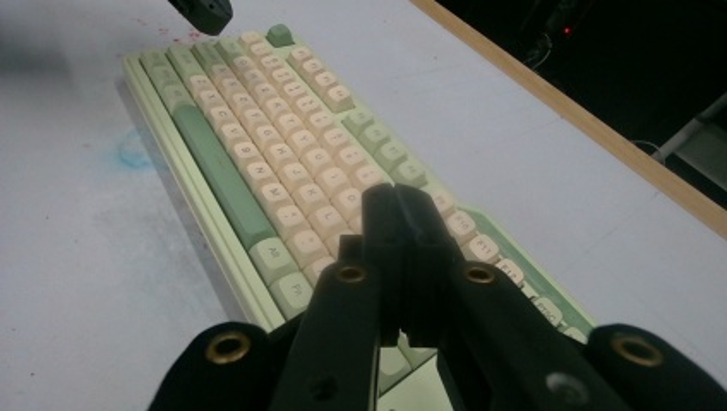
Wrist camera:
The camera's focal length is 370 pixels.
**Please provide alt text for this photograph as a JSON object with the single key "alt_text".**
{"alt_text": "A green and cream keyboard on a pale table, viewed from behind a black gripper."}

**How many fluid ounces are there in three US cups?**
There are 24 US fluid ounces in three US cups.

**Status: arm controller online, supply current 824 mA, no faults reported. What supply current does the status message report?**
The reported supply current is 824 mA.

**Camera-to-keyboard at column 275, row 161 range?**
About 23.0 cm.

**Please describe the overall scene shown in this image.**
A keyboard with green and cream keys rests on a pale tabletop that bears faint blue and red marks. A black gripper with brass-coloured fittings extends into view from the bottom and covers part of the keyboard. The area beyond the wooden edge of the table is dark.

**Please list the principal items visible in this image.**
Keyboard, black gripper, pale tabletop

